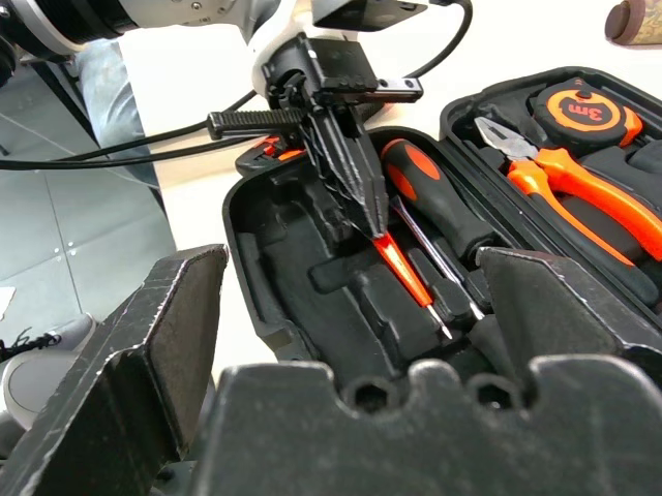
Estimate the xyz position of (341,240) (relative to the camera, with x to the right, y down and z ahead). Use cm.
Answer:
(0.8, -0.4, 22.8)

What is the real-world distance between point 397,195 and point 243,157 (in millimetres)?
111

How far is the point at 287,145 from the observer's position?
27.2cm

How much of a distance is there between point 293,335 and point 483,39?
0.335 metres

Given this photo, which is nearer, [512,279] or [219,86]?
[512,279]

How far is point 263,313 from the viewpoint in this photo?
19.4 centimetres

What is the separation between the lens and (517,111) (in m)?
0.277

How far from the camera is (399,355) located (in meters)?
0.187

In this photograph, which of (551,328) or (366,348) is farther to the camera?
(366,348)

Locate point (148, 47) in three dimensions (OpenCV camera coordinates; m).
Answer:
(-0.184, -0.205, 0.417)

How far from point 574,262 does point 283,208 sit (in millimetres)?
197

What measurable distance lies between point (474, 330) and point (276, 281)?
10.4cm

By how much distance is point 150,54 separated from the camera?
0.407 m

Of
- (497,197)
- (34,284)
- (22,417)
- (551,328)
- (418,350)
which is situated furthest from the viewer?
(34,284)

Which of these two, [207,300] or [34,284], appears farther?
[34,284]

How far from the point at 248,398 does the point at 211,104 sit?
337 mm

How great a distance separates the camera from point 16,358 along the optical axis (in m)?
0.340

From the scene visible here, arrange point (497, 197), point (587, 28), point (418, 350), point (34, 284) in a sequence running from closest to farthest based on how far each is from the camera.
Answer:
1. point (418, 350)
2. point (497, 197)
3. point (587, 28)
4. point (34, 284)

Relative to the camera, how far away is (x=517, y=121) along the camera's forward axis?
0.271m

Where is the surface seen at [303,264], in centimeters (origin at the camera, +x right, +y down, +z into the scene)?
(-1.4, 1.0, 23.3)

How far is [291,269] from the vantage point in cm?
23.1

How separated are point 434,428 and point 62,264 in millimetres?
1373

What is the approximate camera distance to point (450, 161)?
0.245 metres
